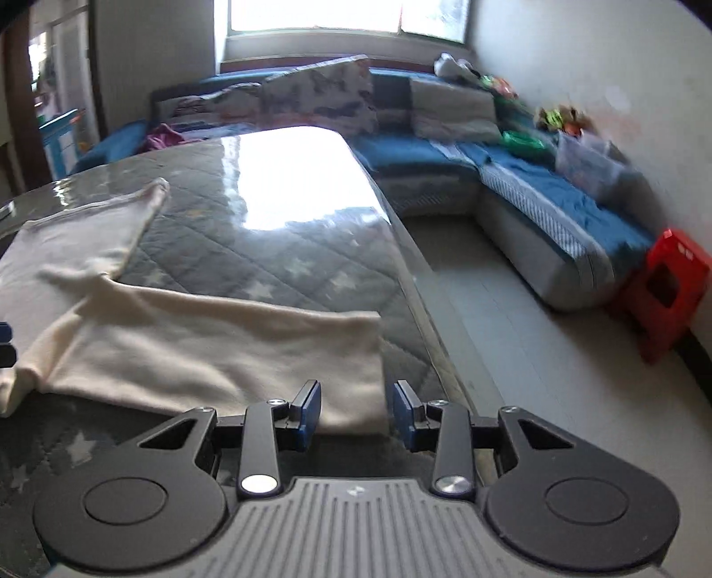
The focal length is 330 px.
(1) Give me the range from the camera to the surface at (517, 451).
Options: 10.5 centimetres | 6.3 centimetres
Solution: 6.3 centimetres
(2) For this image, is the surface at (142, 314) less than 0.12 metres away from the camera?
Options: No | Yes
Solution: No
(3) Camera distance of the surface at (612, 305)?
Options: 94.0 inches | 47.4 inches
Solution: 47.4 inches
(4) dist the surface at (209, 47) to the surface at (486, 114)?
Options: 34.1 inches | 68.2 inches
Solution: 68.2 inches
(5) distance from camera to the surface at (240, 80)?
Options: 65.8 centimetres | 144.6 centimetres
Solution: 144.6 centimetres
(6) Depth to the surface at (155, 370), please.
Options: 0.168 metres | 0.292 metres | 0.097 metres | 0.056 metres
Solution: 0.168 metres
